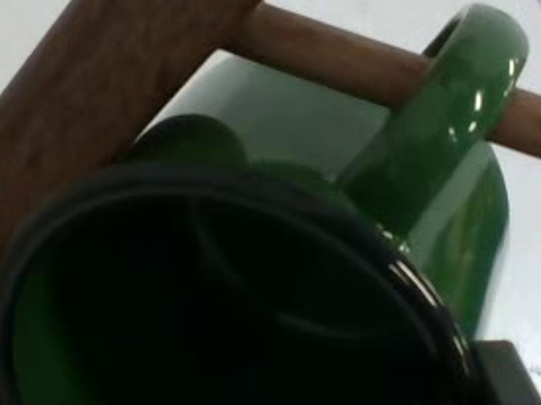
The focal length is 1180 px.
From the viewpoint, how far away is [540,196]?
0.543 meters

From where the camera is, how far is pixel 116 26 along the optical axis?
202 mm

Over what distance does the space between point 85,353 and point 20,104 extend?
50mm

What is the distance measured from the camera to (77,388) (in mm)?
228

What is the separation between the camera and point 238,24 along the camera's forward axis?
0.650 feet

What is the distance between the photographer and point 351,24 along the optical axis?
1.712ft

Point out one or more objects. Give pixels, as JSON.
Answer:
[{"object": "peg", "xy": [416, 75]}]

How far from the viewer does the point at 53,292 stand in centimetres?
22.1

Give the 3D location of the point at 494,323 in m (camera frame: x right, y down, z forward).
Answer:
(0.089, 0.048, 0.467)

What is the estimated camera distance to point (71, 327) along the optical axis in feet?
0.744

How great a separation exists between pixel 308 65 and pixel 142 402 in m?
0.078

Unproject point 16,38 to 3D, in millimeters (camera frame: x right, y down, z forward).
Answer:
(-82, -53, 388)

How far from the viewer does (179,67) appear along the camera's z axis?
203mm
